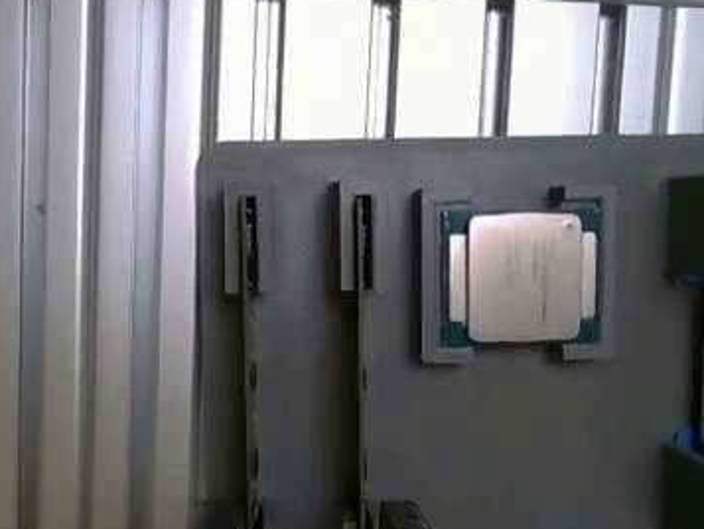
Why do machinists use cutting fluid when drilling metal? It cools and lubricates the drill bit so it cuts more cleanly and lasts longer.
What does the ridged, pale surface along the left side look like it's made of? Silvery metal, probably aluminium
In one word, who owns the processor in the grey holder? Unknown
Work out how far the silver processor at (523, 277) is from the camera's viewpoint. A rough figure will do. Say it as you would aloud. two hundred sixty-one millimetres
what is distance of the grey parts holder at (503, 468) to the camera
A rough figure will do. Say it as you would aloud. two hundred seventy-six millimetres
Judging from the image, how far is the spot at pixel (681, 4) from the grey parts holder at (503, 468)? A rough figure will do. Say it as you would aloud. one hundred seventy-three millimetres
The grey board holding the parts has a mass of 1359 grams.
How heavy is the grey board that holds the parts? 1359 grams
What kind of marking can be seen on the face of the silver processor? It has faint lines of printed or etched text that are too blurry to read.
